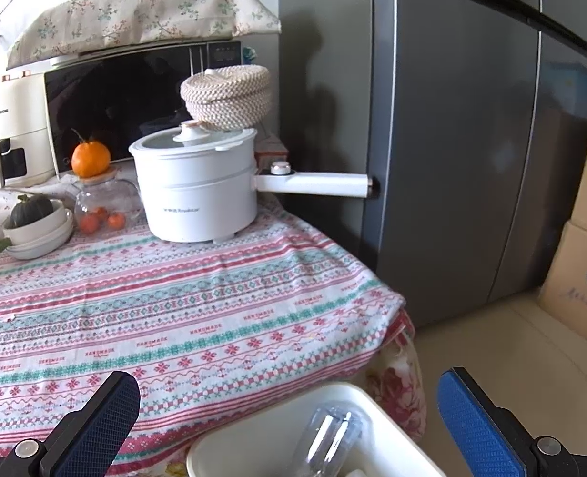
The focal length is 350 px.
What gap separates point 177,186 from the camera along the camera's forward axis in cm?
55.8

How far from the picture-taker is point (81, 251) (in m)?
0.61

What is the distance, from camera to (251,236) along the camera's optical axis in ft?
2.13

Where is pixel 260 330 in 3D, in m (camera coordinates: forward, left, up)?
(0.429, 0.040, -0.114)

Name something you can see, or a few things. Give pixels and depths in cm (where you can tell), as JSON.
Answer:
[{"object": "grey fridge", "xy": [481, 135], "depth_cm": 62.8}, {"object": "clear plastic bottle", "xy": [328, 440]}, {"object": "white trash bin", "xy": [409, 450], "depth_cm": 32.6}]

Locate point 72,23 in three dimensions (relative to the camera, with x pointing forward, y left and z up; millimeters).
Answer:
(528, 452, 457)

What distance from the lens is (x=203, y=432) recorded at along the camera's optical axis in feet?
1.10

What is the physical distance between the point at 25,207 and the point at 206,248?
1.348 ft

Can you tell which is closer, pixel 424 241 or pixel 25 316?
pixel 25 316

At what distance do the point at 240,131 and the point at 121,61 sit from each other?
321 millimetres

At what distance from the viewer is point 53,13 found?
1.647ft

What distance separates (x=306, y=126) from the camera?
0.90 meters

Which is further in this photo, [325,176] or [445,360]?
[445,360]

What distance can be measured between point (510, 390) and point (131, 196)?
3.113ft

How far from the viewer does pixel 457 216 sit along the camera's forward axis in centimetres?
69.6

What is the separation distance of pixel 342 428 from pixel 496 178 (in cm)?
62.3

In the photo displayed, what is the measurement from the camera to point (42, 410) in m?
0.29

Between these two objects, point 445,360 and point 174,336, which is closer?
point 174,336
